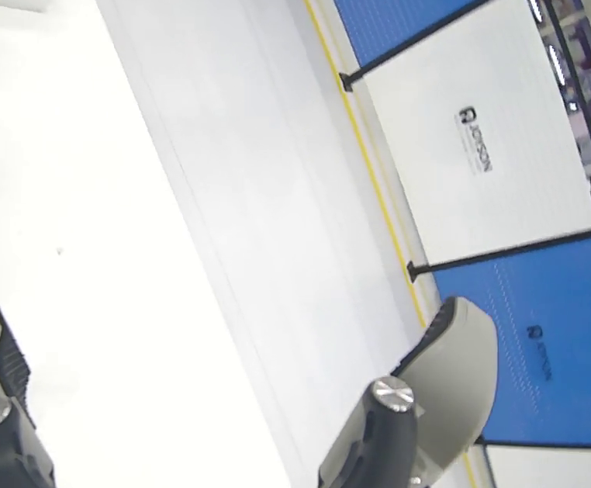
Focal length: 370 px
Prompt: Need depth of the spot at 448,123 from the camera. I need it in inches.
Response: approx. 103.9 inches

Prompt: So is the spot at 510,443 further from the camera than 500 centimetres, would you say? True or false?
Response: false

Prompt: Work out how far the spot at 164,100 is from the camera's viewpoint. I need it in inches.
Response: approx. 54.9 inches

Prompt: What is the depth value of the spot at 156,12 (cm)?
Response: approx. 148.5 centimetres

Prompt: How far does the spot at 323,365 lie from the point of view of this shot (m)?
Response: approx. 1.796 metres

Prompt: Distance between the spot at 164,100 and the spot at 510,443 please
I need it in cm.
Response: approx. 335.7 centimetres

